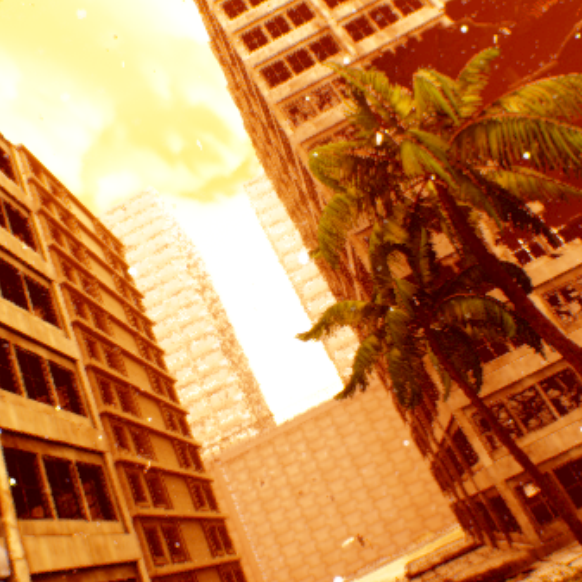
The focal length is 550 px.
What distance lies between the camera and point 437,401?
24810mm

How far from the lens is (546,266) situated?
23362 mm

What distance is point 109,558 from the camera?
12.5 metres

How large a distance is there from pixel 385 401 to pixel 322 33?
46187mm

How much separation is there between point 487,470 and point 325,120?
18.1 meters

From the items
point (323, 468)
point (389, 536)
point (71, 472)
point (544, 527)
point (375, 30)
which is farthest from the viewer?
point (323, 468)

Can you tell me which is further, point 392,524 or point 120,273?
point 392,524

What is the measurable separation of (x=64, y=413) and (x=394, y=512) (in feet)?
181

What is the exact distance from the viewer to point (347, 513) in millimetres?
62599

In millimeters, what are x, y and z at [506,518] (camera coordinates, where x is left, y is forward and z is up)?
(-8911, 22807, -9530)

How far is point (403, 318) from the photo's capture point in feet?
37.3

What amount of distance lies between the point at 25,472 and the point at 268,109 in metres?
23.8

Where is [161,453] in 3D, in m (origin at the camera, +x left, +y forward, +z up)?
(8.69, 35.93, -10.90)

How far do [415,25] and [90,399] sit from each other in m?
25.1

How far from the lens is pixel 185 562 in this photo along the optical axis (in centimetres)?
2994

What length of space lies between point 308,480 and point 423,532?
1403 centimetres

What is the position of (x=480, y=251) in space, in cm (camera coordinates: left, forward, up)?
(-393, 1173, 79)

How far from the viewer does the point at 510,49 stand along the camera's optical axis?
34907 mm

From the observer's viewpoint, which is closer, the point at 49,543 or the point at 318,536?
the point at 49,543

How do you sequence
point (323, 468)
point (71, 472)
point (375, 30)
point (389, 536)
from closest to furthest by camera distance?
point (71, 472), point (375, 30), point (389, 536), point (323, 468)

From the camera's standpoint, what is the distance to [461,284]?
1215 cm

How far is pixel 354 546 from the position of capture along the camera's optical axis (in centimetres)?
6110
